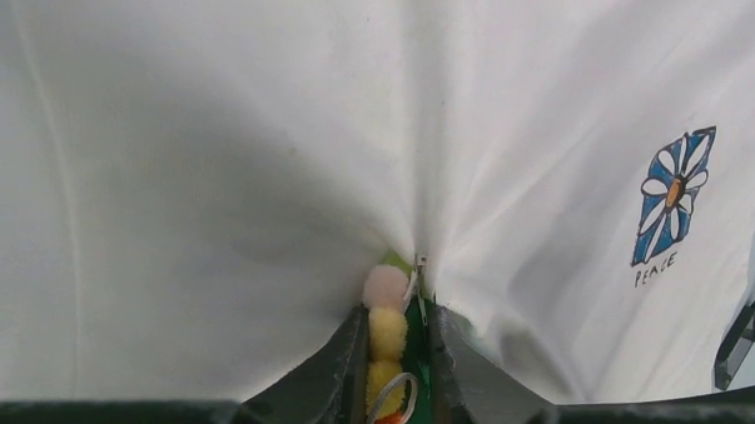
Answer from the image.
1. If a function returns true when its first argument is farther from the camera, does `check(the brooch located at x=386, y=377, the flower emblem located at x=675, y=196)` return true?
no
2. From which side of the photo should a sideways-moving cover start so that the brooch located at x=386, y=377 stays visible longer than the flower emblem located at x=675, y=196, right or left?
right
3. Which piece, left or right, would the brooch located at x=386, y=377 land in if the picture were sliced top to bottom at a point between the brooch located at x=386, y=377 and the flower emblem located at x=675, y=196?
left
